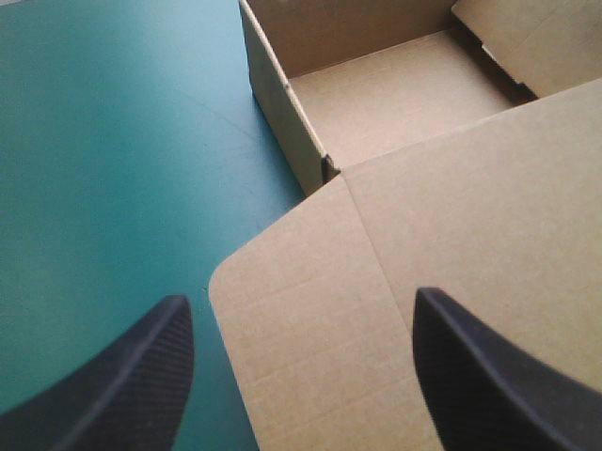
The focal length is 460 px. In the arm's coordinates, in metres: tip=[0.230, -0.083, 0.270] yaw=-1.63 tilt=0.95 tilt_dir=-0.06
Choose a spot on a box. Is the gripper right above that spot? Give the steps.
Box: at (358, 80)
Going straight down, the gripper lands at: (304, 433)
Gap right in the image ≈ 0.060 m
Gap up in the image ≈ 0.299 m
Image right, in the arm's axes = (cos(yaw), sin(yaw)) = (cos(-1.63), sin(-1.63)) = (-0.059, -0.998)
Image up, in the arm's axes = (-sin(yaw), cos(yaw)) = (0.998, -0.059)
Move = gap right × image right + gap up × image up = 0.060 × (-0.059, -0.998) + 0.299 × (0.998, -0.059) = (0.295, -0.078) m
New position = tip + move = (0.230, -0.083) + (0.295, -0.078) = (0.525, -0.161) m
Length of the move = √(0.295² + (-0.078)²) = 0.305 m
Lined up (within 0.02 m)? 0.305 ≥ 0.02, so no
